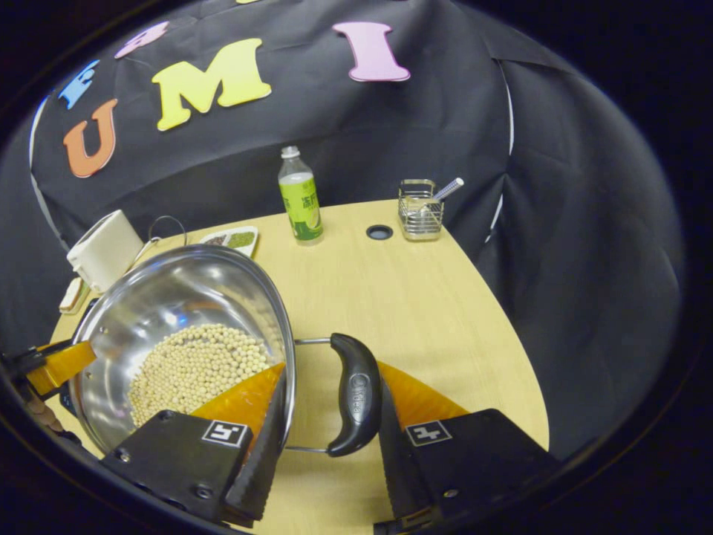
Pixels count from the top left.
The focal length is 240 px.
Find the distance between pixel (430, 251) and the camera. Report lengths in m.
0.423
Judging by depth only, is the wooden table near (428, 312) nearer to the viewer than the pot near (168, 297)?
no
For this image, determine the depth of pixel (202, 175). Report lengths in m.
0.554
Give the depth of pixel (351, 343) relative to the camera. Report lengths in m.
0.129
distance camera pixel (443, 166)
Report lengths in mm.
649
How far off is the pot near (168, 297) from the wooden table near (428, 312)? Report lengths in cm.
33.0
